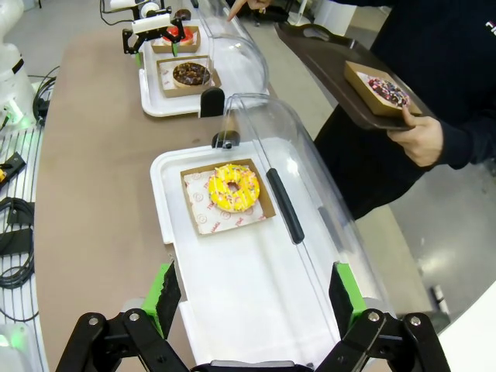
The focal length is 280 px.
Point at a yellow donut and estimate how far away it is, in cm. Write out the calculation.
Position in the image: (229, 201)
Edges: (208, 188), (259, 188)
Apparent size = 259 − 208 = 51 px
True size ≈ 9.1 cm
Depth = focal length × true size / apparent size = 280 × 9.1 / 51 = 50.0 cm
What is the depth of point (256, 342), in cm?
40.1
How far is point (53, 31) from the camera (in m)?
2.02
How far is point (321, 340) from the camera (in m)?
0.42
